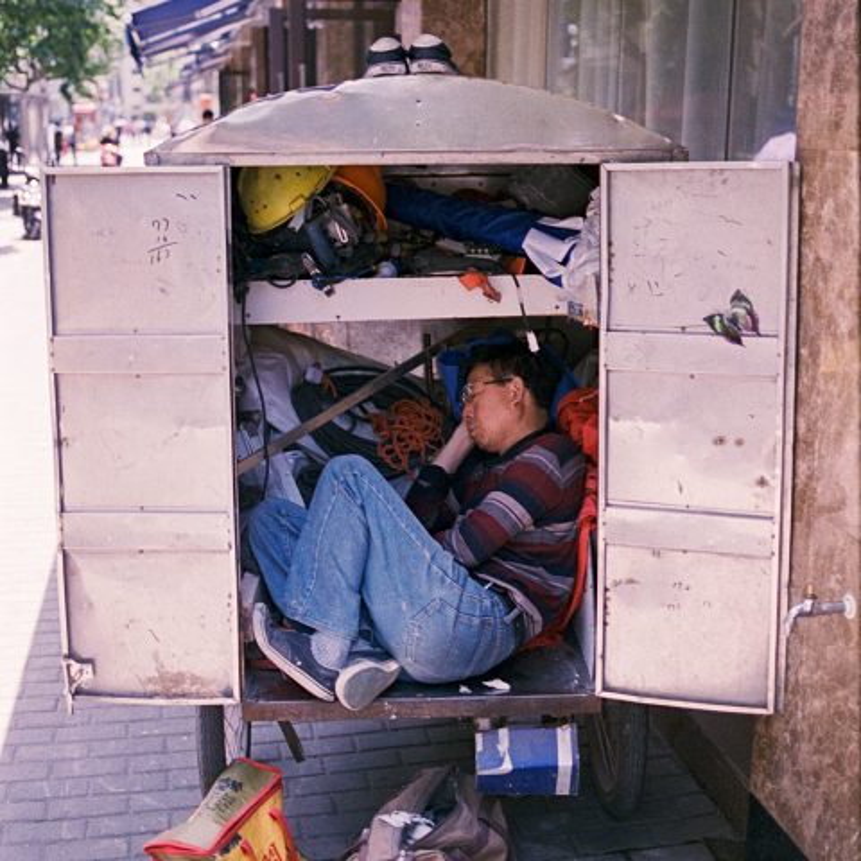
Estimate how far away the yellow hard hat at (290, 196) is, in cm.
385.2
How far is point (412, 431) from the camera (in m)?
4.652
